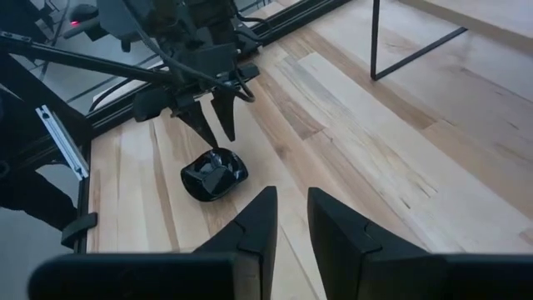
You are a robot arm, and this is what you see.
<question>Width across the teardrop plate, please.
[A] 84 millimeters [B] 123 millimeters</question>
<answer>[A]</answer>
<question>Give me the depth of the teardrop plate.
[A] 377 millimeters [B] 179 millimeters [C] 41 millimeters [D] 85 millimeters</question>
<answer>[A]</answer>
